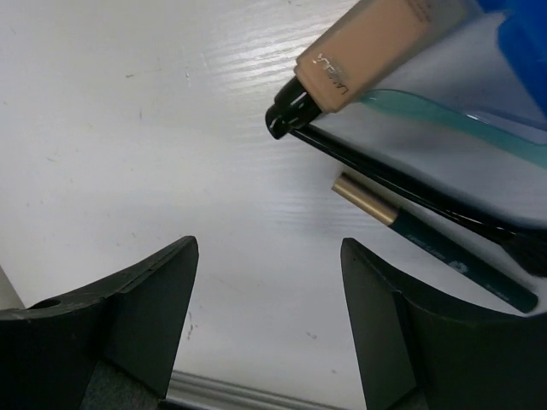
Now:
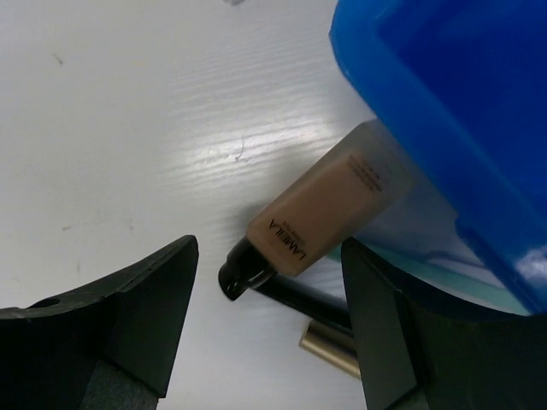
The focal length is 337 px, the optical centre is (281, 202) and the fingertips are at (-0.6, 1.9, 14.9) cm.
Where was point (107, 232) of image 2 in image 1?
[165, 80]
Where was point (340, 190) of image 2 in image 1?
[389, 22]
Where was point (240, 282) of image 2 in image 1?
[285, 121]
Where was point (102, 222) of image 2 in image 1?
[161, 70]
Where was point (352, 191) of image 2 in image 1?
[401, 23]
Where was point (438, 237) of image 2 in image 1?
[479, 89]
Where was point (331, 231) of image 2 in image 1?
[376, 65]
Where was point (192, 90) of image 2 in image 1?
out of view
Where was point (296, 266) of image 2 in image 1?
[337, 101]
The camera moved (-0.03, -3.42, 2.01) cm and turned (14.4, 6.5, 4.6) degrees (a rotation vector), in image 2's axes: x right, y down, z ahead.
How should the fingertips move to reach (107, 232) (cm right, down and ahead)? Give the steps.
Match in image 1: (165, 80)
Lens distortion: small
Corrected for the turn = (165, 80) rotated by (-14.4, -6.5, -4.6) degrees = (122, 177)
Shift in y = 177 - 232 = -55 px
Pixels from centre = 177 - 202 = -25 px
Depth = (focal length · move down - pixels from centre · move ahead) / shift = (337 · (-3.42) - (-25) · 2.01) / (-55) = (-1152.54 - (-50.25)) / (-55) = -1102.29 / (-55) = 20.0 cm
Right of the camera = (x - centre x) · depth / focal length = (107 - 281) · 20.0 / 337 = -10.3 cm
Down from the camera = (y - centre y) · depth / focal length = (232 - 202) · 20.0 / 337 = 1.8 cm
From the fingertips = (right, down, depth) - fingertips = (-10.3, 1.8, 20.0) - (-0.6, 1.9, 14.9) = (-9.7, -0.1, 5.1) cm
Between the fingers? no
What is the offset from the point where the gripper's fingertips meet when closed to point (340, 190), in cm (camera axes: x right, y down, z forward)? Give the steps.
Match in image 1: (389, 22)
Lens distortion: small
Corrected for the turn = (389, 22) rotated by (-14.4, -6.5, -4.6) degrees = (330, 117)
Shift in y = 117 - 190 = -73 px
Pixels from centre = 117 - 202 = -85 px
Depth = (focal length · move down - pixels from centre · move ahead) / shift = (337 · (-3.42) - (-85) · 2.01) / (-73) = (-1152.54 - (-170.85)) / (-73) = -981.69 / (-73) = 13.4 cm
Right of the camera = (x - centre x) · depth / focal length = (340 - 281) · 13.4 / 337 = 2.3 cm
Down from the camera = (y - centre y) · depth / focal length = (190 - 202) · 13.4 / 337 = -0.5 cm
From the fingertips = (right, down, depth) - fingertips = (2.3, -0.5, 13.4) - (-0.6, 1.9, 14.9) = (2.9, -2.4, -1.5) cm
Between the fingers? no
